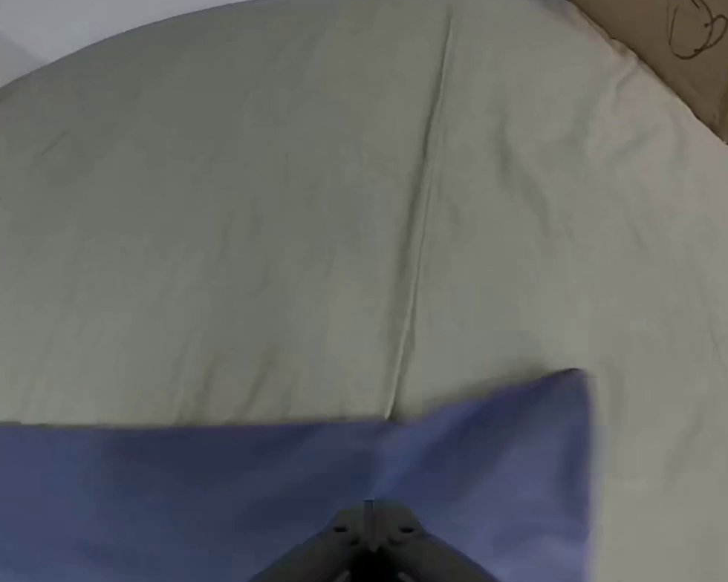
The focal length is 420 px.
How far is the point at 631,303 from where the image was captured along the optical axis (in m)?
0.248

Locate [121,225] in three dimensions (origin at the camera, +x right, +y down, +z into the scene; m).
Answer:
(-0.206, -0.060, 0.321)

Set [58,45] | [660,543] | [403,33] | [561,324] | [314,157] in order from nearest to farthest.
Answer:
[660,543] < [561,324] < [314,157] < [403,33] < [58,45]

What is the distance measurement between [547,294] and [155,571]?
27.9cm

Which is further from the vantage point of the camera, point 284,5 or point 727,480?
point 284,5

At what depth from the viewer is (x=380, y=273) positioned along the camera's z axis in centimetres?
27.1

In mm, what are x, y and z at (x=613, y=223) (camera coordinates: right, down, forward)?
(196, -57, 293)

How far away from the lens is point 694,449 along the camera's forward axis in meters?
0.185

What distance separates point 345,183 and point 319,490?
0.229m

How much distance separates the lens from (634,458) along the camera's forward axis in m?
0.188

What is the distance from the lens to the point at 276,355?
239mm

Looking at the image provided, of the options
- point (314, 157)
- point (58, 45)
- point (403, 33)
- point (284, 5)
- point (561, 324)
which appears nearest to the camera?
point (561, 324)

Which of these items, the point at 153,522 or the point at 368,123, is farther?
the point at 368,123

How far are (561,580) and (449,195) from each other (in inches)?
10.45

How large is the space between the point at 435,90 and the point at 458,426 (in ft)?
1.180

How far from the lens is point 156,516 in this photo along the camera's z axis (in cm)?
18.2

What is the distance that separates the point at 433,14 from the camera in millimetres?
604

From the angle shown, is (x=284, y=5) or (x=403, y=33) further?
(x=284, y=5)

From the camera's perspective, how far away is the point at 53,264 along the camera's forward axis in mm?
301

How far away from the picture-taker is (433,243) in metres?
0.285

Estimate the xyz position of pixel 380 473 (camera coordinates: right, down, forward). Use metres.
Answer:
(0.008, 0.088, 0.191)

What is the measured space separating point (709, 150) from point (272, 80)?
0.522m

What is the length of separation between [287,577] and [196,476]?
0.157 m
